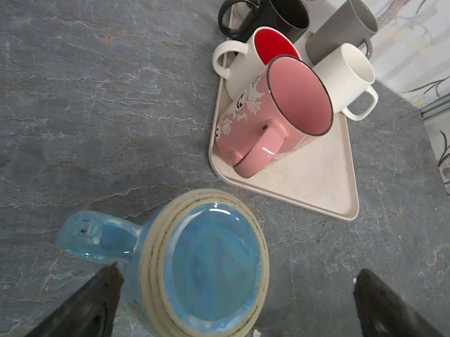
Viewed from the camera, which direction does the blue handle at pixel (98, 237) move if it trades places with the pink mug at pixel (278, 115): left or right?

right

Suppose the photo is turned upside down. Does the pink mug at pixel (278, 115) end up nearer the top than the blue handle at pixel (98, 237)?

no

If I nudge the blue handle at pixel (98, 237) horizontally to decrease its separation from the gripper, does it move left or right?

right

For a time-of-flight sensor at the lens, would the pink mug at pixel (278, 115) or the blue handle at pixel (98, 237) return its echo earlier? Answer the blue handle at pixel (98, 237) or the pink mug at pixel (278, 115).

the blue handle

If the camera's far clipping plane were pulled steadily inward, which of the blue handle at pixel (98, 237) or the pink mug at pixel (278, 115) would get clipped first?

the pink mug

